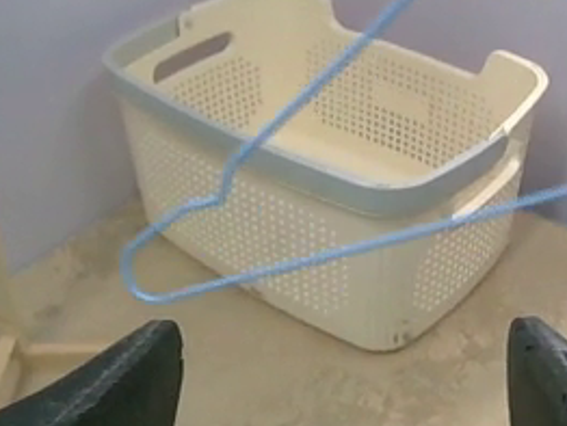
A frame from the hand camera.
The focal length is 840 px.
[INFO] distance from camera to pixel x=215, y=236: 80.1 cm
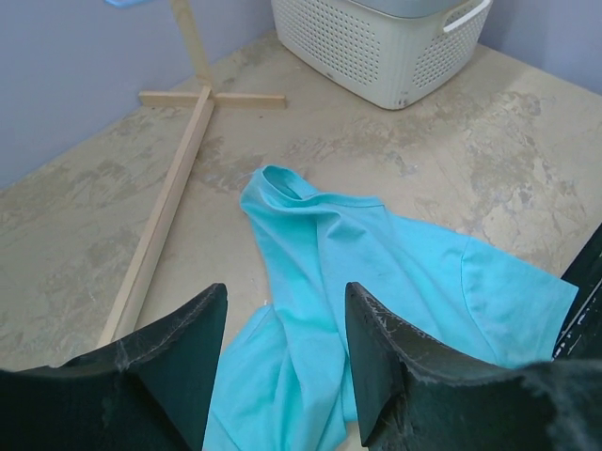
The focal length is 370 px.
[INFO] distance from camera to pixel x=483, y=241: 47.5 cm
